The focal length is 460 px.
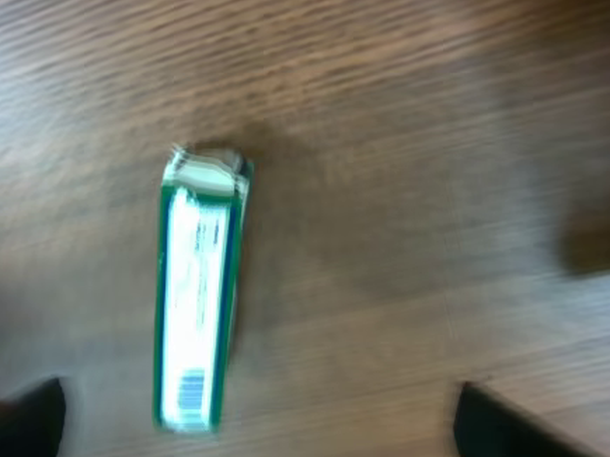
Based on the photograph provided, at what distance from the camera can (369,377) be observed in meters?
0.197

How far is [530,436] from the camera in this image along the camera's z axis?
0.071m

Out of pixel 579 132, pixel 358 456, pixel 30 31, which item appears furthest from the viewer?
pixel 358 456

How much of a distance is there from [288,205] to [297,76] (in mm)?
45

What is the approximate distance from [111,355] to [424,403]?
13.7 cm

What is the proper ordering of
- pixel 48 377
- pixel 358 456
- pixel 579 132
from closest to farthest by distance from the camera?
pixel 579 132 → pixel 48 377 → pixel 358 456

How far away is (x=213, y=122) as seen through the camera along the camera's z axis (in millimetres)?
154

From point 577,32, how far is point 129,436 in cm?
23.6

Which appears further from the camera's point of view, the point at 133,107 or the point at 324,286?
the point at 324,286

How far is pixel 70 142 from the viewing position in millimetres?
154

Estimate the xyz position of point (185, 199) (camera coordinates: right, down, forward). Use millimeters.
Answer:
(-35, -8, 131)

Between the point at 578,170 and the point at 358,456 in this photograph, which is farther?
the point at 358,456

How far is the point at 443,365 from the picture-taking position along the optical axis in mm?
196

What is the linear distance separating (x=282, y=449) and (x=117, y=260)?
117mm

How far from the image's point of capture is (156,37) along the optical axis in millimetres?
144

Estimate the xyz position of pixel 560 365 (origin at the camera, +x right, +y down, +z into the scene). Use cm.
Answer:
(10.6, 5.7, 19.9)

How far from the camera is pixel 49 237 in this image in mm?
166

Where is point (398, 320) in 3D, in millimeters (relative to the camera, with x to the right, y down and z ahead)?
(37, 37, 187)

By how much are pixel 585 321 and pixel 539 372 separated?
1.10 inches

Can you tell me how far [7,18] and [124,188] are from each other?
66 millimetres

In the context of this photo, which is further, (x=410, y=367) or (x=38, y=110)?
(x=410, y=367)

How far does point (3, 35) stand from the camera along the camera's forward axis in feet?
0.459

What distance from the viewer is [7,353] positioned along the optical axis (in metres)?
0.184
